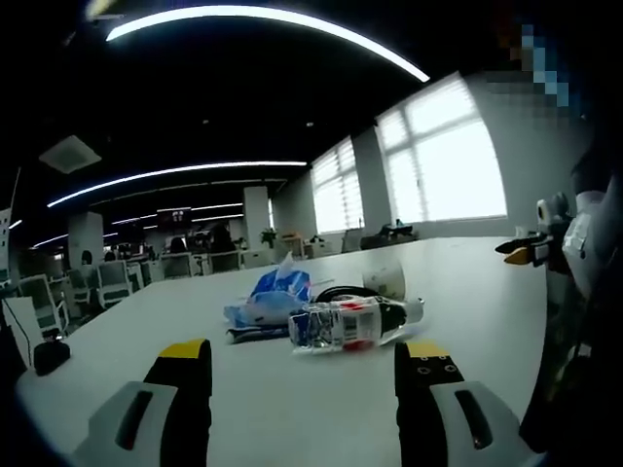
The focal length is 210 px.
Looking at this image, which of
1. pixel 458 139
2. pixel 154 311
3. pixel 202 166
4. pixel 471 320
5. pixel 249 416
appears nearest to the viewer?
pixel 249 416

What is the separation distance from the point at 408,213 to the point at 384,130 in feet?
4.43

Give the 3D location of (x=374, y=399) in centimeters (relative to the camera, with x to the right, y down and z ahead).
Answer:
(6.0, 13.7, 14.0)

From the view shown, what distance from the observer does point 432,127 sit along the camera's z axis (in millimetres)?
1925

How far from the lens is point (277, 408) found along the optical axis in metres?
0.14

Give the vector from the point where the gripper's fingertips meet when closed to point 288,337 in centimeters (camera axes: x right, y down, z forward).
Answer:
(-2.6, 8.6, 16.6)

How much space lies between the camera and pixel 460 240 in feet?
3.90

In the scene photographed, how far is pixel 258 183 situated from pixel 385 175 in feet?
10.42

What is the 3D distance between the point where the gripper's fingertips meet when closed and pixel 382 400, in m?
0.11

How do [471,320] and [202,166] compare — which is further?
[202,166]

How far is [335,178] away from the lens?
13.191 feet

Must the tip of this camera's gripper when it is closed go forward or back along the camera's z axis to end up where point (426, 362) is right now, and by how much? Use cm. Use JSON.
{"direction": "back", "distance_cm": 5.2}

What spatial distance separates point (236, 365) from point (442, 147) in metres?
2.74

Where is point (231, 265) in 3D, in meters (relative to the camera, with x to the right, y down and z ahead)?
(-1.057, 0.260, 2.736)

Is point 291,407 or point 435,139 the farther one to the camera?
point 435,139

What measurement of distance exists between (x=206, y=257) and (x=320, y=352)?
2636mm

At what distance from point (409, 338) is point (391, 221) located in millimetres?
2838

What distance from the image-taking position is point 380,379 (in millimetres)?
166

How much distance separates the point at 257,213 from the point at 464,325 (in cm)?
485.3

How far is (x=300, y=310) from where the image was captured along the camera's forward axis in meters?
0.26

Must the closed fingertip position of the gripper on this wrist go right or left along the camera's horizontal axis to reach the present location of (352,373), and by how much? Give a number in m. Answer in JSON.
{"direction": "right", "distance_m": 0.051}

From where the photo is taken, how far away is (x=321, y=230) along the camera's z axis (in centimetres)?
474.8

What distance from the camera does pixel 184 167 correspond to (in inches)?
133.66

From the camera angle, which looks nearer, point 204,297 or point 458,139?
point 204,297

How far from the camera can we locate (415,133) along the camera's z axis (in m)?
2.19

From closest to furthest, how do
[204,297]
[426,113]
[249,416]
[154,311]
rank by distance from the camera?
[249,416]
[154,311]
[204,297]
[426,113]

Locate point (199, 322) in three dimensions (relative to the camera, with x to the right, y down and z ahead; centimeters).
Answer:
(-22.0, 15.5, 36.0)
